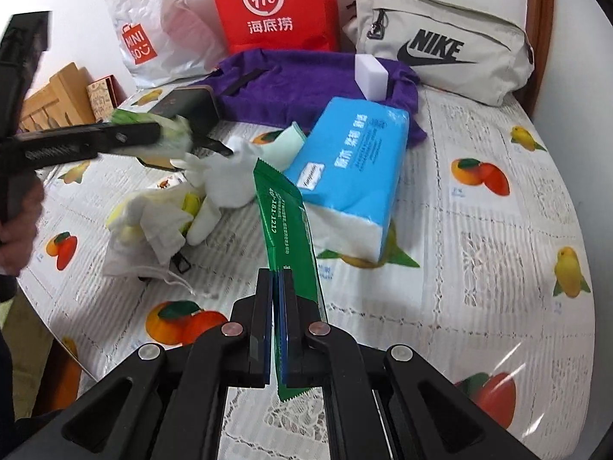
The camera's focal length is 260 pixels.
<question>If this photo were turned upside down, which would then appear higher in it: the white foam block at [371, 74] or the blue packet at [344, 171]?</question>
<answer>The blue packet.</answer>
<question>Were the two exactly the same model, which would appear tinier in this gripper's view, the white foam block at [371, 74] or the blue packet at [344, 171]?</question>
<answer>The white foam block.</answer>
